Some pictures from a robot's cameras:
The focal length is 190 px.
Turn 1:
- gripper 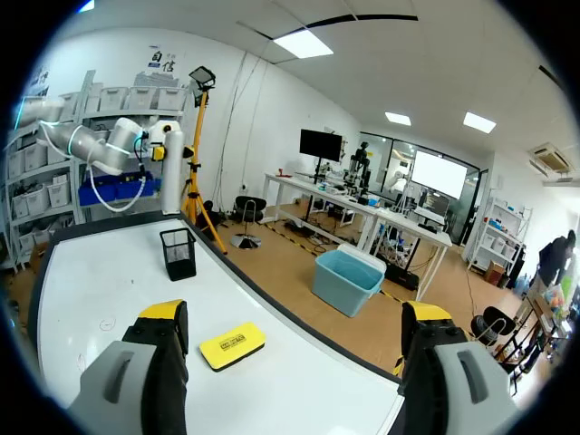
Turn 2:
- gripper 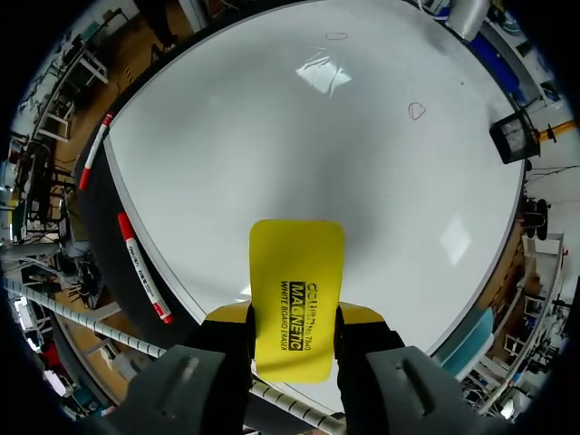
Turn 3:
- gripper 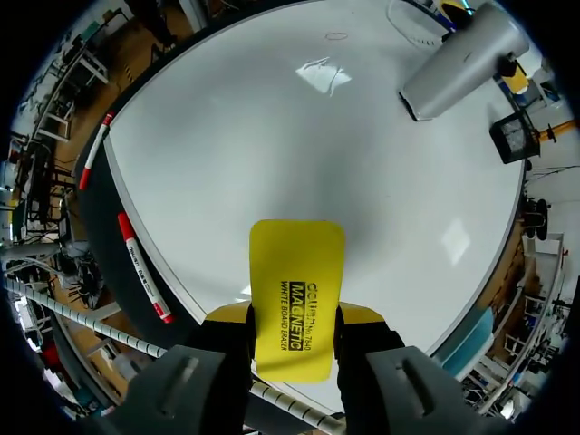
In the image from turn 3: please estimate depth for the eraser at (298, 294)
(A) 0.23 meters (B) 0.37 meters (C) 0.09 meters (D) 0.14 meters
C
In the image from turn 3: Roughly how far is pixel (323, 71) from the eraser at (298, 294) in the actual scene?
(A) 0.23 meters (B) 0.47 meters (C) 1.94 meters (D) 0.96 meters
A
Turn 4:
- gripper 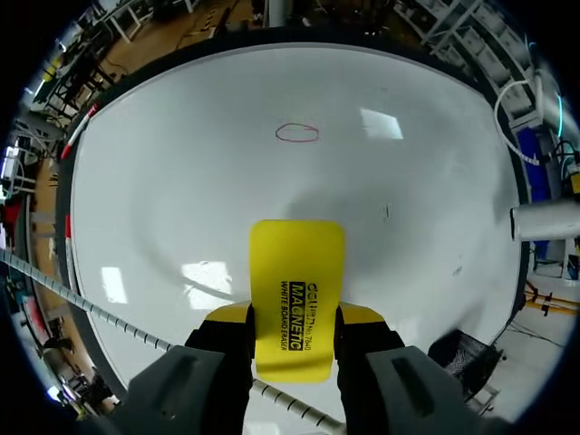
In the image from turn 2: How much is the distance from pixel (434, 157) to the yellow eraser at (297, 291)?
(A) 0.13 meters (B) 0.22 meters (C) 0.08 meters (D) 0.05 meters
B
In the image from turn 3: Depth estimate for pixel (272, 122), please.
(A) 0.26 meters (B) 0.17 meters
B
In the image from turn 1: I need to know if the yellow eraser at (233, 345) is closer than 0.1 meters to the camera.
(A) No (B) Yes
A
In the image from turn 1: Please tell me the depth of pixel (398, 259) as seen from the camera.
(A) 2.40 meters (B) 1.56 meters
A
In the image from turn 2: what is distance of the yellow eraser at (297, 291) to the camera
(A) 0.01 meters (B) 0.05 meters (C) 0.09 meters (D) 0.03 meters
C
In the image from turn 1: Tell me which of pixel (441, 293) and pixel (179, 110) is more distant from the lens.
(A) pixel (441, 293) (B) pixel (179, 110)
A
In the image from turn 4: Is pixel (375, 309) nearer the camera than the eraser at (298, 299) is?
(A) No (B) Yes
A
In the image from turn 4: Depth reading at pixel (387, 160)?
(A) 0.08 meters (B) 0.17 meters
B
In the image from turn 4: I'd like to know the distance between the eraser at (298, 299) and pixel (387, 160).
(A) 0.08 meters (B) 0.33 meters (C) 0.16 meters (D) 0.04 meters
C
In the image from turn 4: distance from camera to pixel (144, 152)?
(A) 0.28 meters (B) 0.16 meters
B
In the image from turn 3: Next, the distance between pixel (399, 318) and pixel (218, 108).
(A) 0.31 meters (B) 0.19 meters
A
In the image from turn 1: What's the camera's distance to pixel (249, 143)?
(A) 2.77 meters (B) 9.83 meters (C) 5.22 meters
A
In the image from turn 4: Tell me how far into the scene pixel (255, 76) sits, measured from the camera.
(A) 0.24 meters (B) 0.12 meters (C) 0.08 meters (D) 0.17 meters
D
